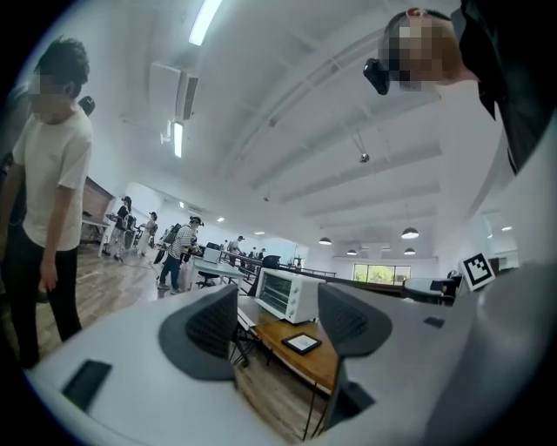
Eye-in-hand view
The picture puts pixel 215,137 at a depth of 2.68 m.
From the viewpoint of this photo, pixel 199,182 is 3.88 m away.
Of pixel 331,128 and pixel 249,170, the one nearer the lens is pixel 331,128.
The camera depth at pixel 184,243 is 2.28 m.
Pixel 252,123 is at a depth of 2.18 m.
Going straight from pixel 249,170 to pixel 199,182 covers 1.73 m.
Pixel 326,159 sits 3.11 m from the camera.
